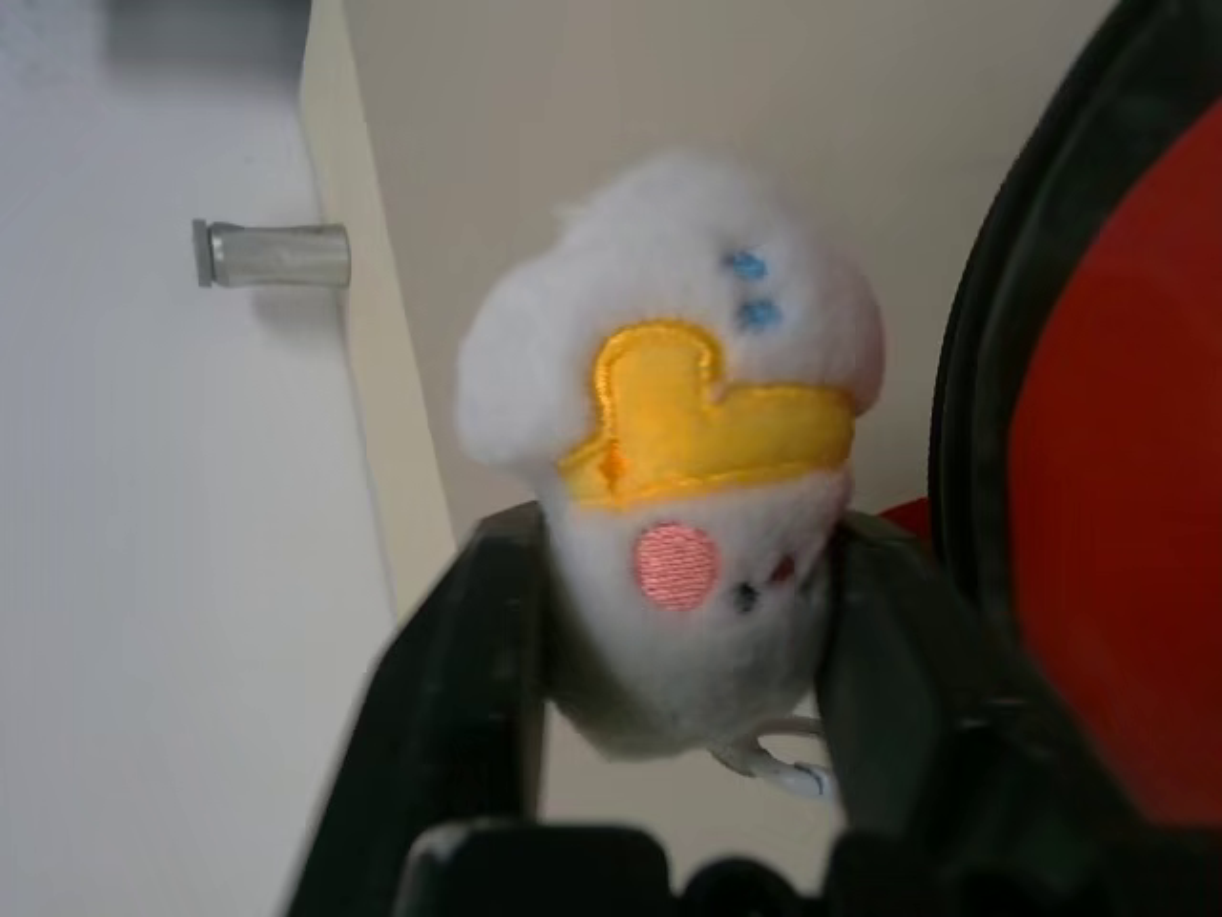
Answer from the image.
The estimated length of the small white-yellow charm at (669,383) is 6.6 cm.
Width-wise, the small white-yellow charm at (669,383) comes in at 4.3 cm.
